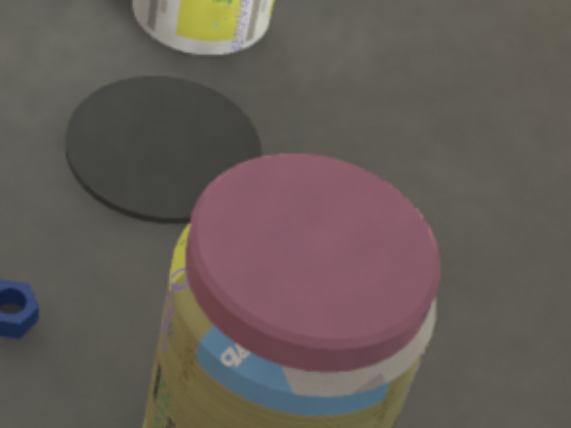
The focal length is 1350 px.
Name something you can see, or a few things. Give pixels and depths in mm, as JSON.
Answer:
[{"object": "coaster", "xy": [156, 144], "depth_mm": 582}, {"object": "jar", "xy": [285, 356], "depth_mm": 377}]

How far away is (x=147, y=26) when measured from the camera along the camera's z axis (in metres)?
0.62

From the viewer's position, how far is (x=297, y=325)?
0.37 metres

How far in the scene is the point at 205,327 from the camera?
38.9 cm

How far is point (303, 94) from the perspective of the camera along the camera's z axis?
0.62m

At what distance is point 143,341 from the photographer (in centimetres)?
51.7
